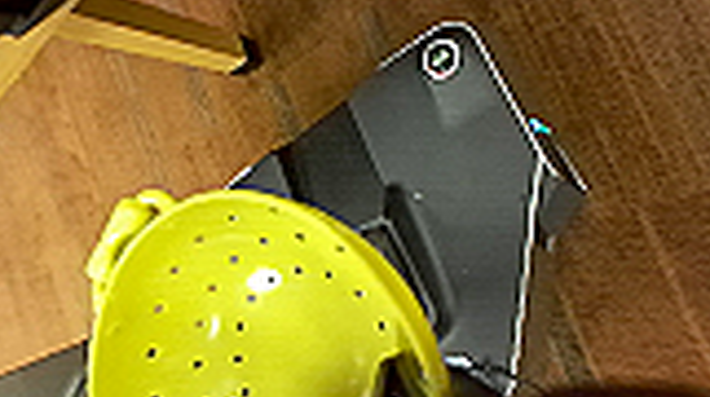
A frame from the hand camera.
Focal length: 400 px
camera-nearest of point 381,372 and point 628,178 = point 381,372
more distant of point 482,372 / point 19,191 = point 19,191
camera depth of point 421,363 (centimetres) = 12.9
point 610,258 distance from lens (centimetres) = 73.9
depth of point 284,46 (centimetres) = 105.8
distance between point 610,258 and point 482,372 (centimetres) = 38.7
